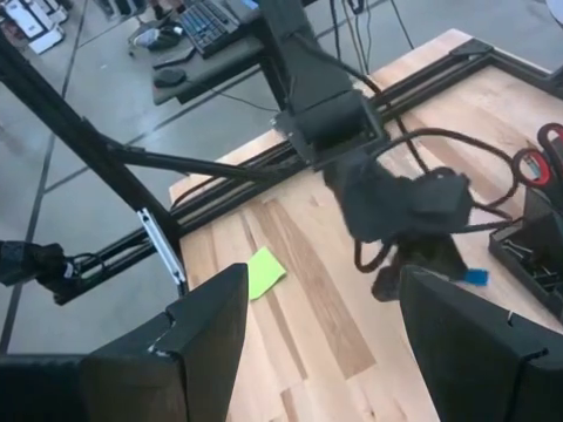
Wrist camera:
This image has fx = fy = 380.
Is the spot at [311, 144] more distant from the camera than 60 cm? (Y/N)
N
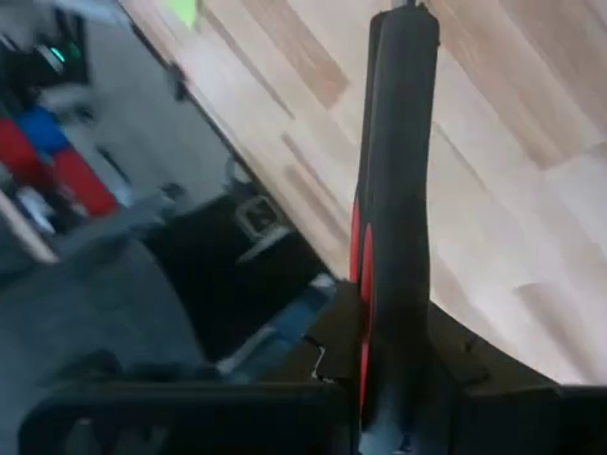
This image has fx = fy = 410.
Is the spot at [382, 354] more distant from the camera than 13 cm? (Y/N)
N
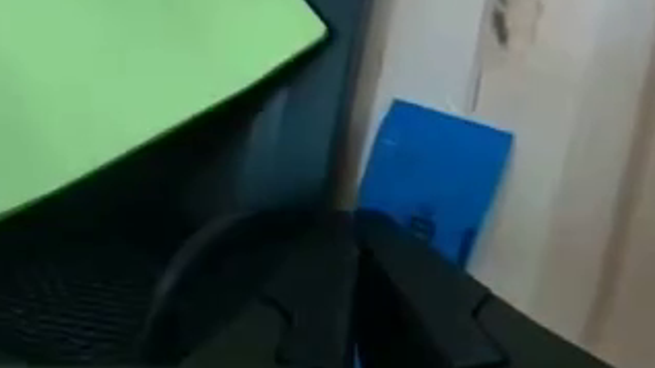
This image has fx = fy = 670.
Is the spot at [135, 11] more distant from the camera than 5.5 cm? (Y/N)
Y
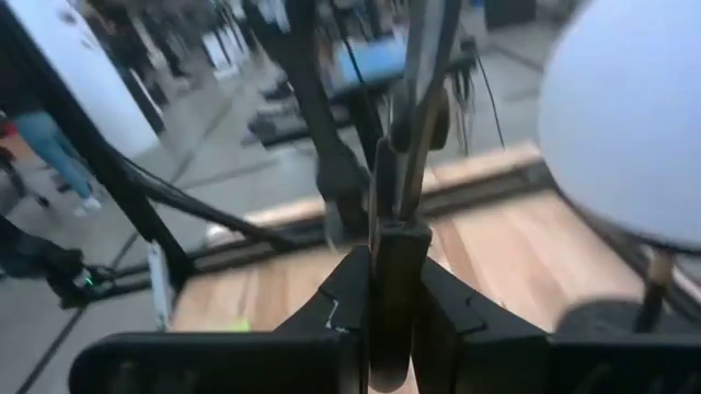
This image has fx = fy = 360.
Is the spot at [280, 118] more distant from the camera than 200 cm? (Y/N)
N
